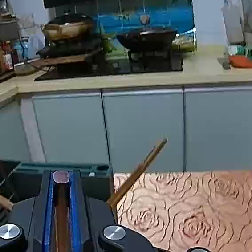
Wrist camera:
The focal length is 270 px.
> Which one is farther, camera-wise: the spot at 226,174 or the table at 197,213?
My answer is the spot at 226,174.
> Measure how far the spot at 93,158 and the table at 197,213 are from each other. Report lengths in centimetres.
That's roughly 90.8 cm.
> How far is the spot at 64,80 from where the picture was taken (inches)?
Estimated at 49.7 in.
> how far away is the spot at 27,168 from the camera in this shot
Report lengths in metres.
Somewhere near 0.411 m.
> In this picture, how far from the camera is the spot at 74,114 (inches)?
Close to 51.1 in.
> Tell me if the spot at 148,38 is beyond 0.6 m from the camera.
Yes
